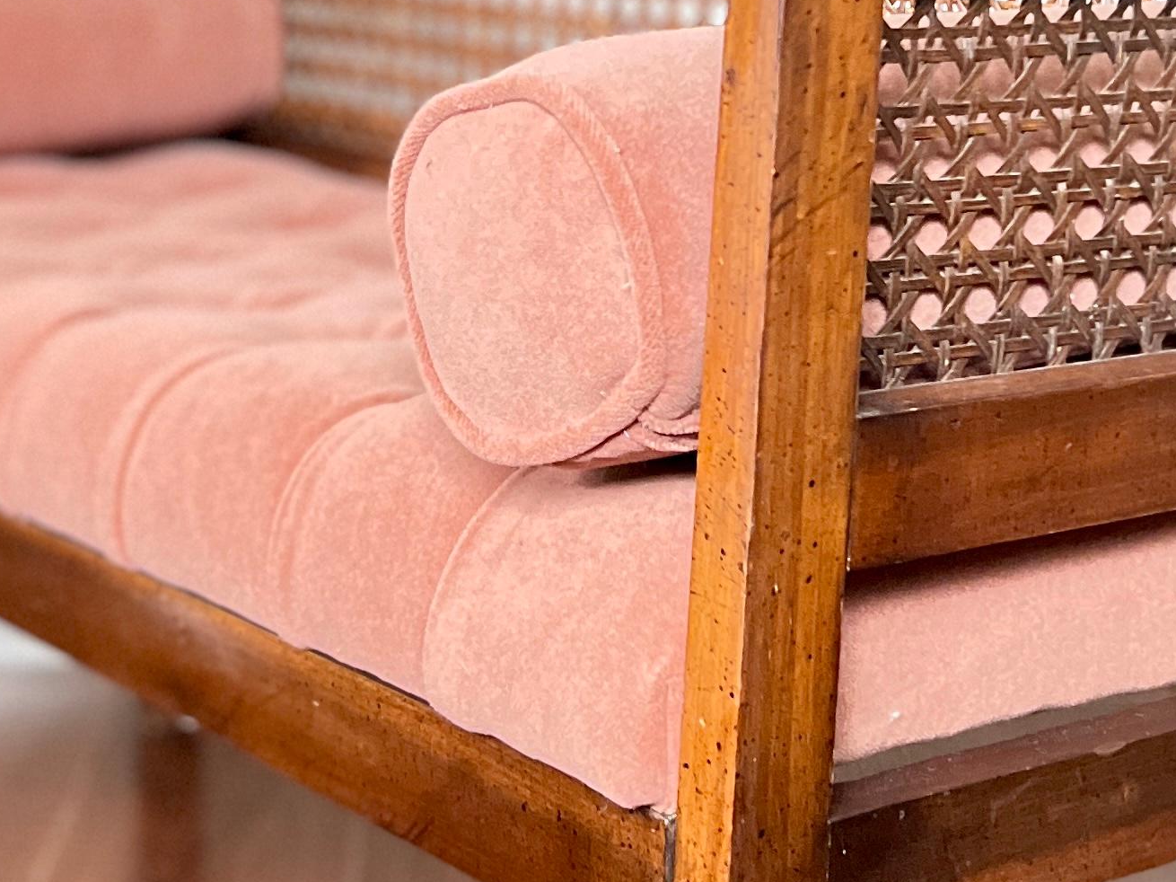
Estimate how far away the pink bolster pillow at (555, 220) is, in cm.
91.8
